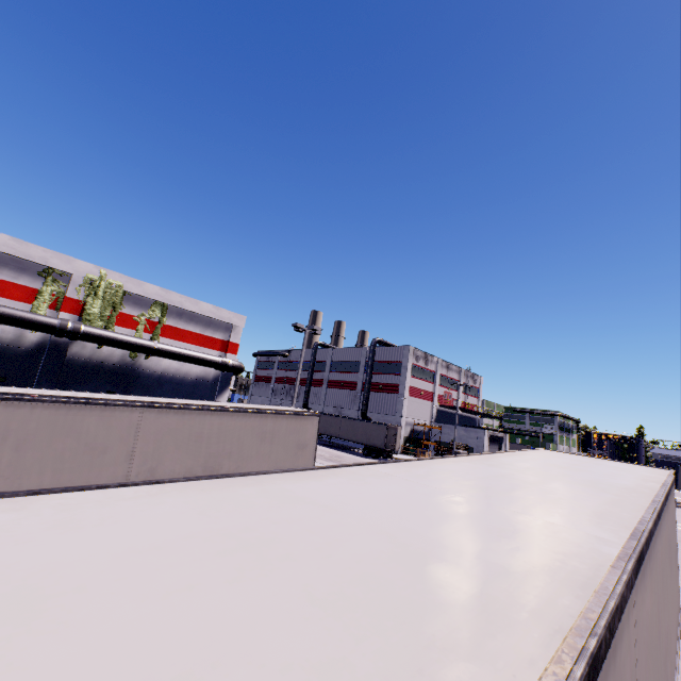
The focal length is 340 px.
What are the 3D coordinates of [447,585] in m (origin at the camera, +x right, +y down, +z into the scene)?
(0.51, 1.18, 1.63)

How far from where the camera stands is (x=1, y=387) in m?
10.2

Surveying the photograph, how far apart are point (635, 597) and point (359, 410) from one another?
50542mm

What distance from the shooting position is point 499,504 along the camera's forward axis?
3.20 m

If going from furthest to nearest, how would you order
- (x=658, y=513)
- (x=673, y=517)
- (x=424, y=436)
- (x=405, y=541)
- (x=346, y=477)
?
(x=424, y=436), (x=673, y=517), (x=658, y=513), (x=346, y=477), (x=405, y=541)

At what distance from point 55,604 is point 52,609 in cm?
2

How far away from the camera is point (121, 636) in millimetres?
1096

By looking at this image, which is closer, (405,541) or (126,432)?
(405,541)

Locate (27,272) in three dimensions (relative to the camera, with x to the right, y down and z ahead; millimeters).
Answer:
(-18291, -3944, 19875)

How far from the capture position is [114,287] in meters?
22.6

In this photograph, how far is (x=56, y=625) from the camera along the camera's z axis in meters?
1.11

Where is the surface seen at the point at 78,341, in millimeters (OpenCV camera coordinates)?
(-16502, 33, 21422)

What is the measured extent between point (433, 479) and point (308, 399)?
5620cm

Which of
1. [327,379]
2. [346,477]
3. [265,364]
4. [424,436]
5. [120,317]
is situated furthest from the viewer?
[265,364]

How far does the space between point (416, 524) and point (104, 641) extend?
6.26 feet

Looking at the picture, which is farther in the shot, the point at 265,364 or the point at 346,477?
the point at 265,364

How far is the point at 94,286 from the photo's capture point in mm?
21812

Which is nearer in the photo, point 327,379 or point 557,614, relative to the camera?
point 557,614

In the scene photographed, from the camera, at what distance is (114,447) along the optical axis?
10.4 metres

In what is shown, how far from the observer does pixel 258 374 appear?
75.4 metres

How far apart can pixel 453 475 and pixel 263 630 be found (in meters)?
3.71

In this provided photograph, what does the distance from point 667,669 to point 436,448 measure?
46.8m

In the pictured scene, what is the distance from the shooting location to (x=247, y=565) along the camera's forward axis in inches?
63.6
